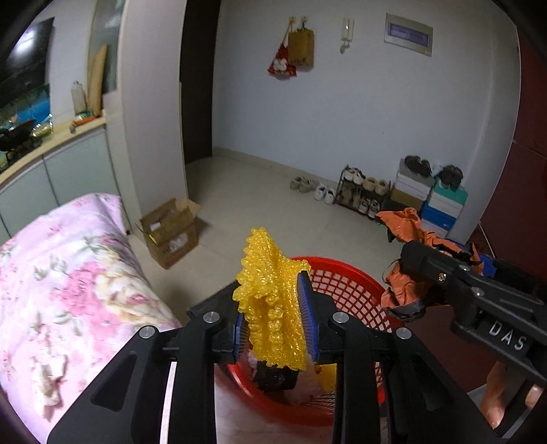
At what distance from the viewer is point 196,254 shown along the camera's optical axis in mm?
1120

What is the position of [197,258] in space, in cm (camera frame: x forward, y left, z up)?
(109.7, 41.7, -17.5)

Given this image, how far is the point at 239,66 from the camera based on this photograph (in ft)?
5.23

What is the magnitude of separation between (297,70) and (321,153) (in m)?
0.79

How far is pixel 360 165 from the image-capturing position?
5.316ft

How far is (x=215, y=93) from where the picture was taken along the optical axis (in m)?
1.88

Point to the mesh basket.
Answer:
[345, 283]

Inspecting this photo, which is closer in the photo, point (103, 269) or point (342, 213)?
point (103, 269)

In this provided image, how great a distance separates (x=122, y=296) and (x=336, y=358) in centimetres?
21.3

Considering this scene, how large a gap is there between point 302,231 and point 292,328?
127.7cm

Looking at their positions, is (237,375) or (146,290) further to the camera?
(146,290)

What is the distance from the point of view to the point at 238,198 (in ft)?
5.28

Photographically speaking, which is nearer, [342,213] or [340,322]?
[340,322]

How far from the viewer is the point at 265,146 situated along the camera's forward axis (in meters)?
2.00

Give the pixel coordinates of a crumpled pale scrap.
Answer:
[51, 379]

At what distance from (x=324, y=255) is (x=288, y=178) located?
3.241ft

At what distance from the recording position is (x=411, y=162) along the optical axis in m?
1.22

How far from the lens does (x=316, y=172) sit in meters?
1.87

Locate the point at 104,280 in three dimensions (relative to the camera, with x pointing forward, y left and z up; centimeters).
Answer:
(17.7, 19.3, -6.1)
